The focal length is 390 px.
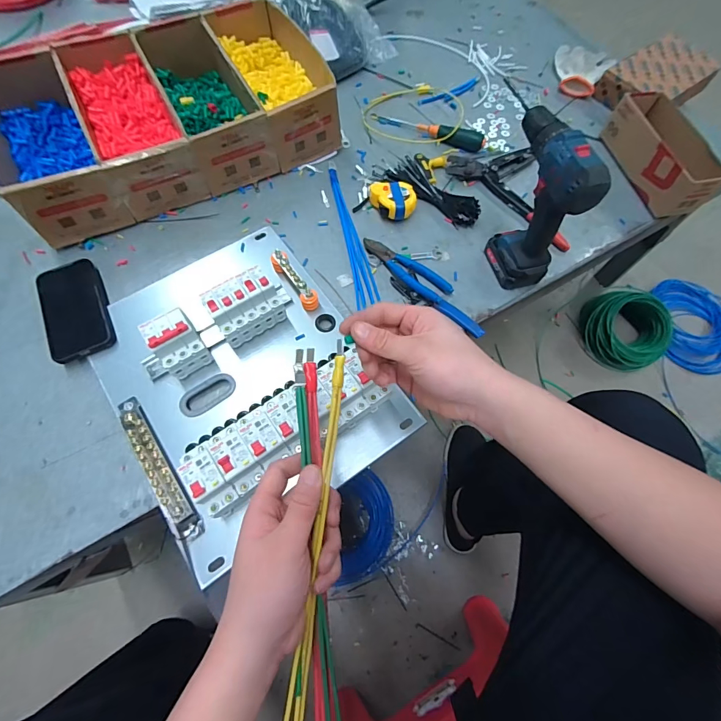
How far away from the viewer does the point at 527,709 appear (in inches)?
15.05

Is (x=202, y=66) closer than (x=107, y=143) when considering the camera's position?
No

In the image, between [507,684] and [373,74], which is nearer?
[507,684]

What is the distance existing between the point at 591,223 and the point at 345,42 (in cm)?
64.3

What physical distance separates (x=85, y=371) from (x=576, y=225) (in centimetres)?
84.8

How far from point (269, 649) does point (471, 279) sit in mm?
547

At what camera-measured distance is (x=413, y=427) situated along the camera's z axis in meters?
0.519

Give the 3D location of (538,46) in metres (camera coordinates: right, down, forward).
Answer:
(0.437, -0.771, 0.928)

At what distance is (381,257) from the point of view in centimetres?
63.5

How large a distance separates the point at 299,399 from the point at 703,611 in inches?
14.55

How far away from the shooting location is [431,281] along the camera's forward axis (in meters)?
0.617

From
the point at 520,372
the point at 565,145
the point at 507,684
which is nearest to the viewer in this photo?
the point at 507,684

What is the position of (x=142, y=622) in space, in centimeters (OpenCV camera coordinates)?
(-43.7, 52.7, 79.6)

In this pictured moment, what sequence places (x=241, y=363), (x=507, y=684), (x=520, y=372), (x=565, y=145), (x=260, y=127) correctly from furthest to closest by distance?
(x=520, y=372) > (x=260, y=127) > (x=241, y=363) > (x=565, y=145) > (x=507, y=684)

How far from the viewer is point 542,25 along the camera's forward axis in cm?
96.9

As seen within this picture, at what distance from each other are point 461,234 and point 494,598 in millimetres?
753

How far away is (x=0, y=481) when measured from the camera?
0.491 meters

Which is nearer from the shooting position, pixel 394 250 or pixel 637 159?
pixel 394 250

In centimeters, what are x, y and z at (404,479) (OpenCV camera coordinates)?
(10.6, 28.5, 92.9)

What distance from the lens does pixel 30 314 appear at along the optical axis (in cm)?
57.6

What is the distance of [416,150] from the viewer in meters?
0.761

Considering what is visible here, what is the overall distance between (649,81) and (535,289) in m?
0.589

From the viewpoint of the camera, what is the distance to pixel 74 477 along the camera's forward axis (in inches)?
19.46
